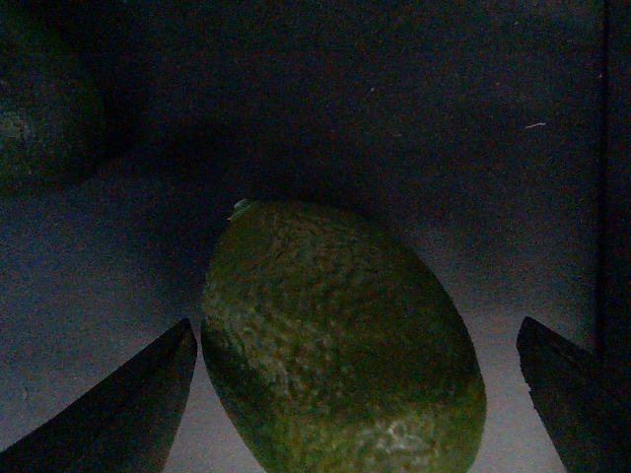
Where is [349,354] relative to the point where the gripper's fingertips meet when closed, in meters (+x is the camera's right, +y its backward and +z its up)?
(-0.002, 0.026, 0.001)

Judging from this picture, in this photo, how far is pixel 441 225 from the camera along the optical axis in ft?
0.432

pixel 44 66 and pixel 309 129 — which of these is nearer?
pixel 44 66

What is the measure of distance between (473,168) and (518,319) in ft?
0.176

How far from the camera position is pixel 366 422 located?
0.070 metres

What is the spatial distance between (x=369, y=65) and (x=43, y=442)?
0.128m

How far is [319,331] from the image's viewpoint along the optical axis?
76mm

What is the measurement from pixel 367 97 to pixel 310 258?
0.236ft

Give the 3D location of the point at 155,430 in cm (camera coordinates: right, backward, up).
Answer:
(-3.2, -7.8, -3.8)

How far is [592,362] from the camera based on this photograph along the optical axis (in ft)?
0.261

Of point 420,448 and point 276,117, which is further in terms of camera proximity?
point 276,117

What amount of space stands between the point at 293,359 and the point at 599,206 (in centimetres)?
12.2

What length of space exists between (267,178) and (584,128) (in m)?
0.109

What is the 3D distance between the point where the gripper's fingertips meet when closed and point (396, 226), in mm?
45

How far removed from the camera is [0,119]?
8.6cm

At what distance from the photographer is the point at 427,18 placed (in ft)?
0.429

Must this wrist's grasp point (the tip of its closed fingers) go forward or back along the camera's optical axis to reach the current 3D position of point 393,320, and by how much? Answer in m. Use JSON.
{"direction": "back", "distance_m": 0.023}

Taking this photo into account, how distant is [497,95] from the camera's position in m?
0.132

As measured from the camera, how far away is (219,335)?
8.6cm

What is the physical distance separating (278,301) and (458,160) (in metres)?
0.086

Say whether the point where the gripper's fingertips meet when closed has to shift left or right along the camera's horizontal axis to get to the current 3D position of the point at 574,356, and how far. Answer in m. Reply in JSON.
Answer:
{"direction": "right", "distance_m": 0.046}

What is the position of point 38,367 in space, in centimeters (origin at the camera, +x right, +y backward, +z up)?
(-8.9, -12.5, -4.1)

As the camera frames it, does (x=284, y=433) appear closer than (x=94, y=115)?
Yes

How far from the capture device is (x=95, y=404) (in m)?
0.068

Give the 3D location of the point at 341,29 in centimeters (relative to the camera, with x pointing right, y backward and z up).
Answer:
(0.9, -12.9, 7.0)
